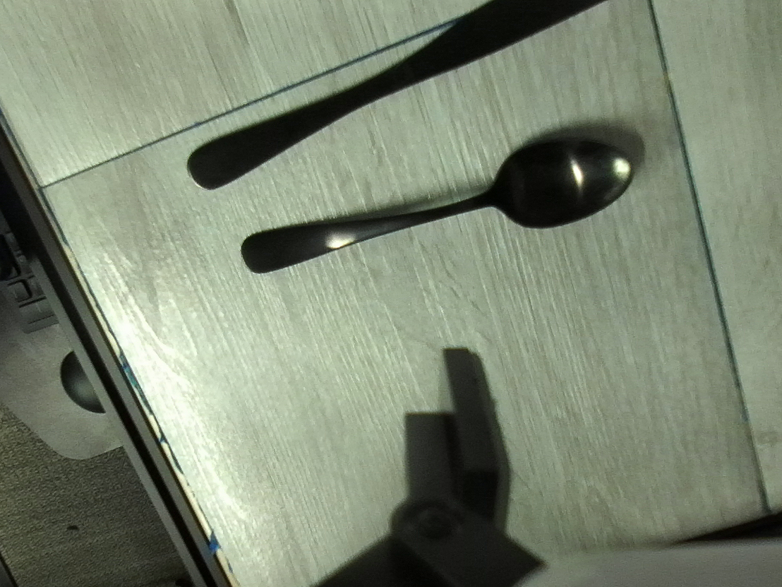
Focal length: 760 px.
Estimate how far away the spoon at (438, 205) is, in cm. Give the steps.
Physical size ≈ 19.7 cm
Edges: (241, 245), (631, 167)
Apparent size = √((631 - 241)² + (245 - 167)²) = 398 px
Distance = focal length · physical size / apparent size = 760 · 19.7 / 398 = 37.6 cm
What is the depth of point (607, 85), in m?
0.363
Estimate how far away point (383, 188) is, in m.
0.382
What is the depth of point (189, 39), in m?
0.360
